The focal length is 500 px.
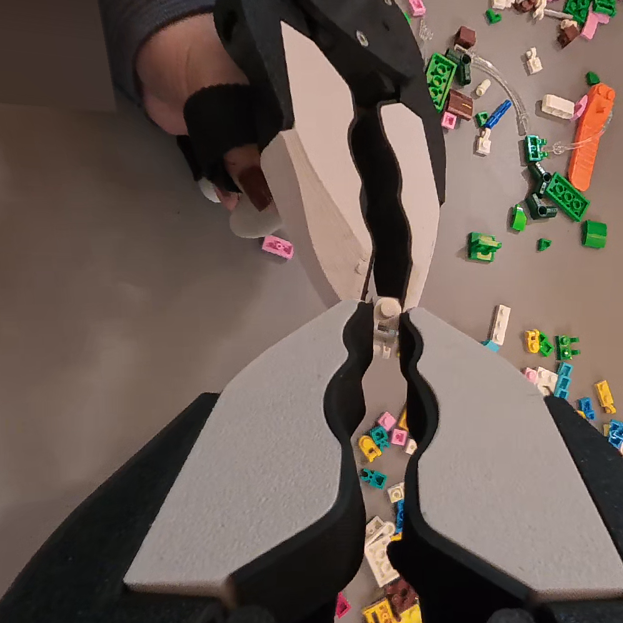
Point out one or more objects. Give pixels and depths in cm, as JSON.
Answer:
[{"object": "grey table", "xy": [44, 334], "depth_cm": 24.9}, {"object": "orange separator", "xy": [593, 133], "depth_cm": 32.0}]

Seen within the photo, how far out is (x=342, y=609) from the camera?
25.7 centimetres

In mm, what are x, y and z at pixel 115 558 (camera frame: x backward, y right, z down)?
(-68, -25, 33)

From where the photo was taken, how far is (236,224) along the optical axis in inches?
7.55

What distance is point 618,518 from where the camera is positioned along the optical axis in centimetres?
6.4

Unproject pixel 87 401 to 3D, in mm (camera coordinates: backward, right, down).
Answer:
(-249, -101, 44)

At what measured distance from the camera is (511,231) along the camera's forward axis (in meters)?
0.307

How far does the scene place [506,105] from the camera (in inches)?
12.19

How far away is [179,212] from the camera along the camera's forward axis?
0.880 feet

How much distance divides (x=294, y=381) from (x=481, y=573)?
5.0cm

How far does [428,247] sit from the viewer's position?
16.9 cm

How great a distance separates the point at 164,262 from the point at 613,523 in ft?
0.772

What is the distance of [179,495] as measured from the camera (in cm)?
7.6
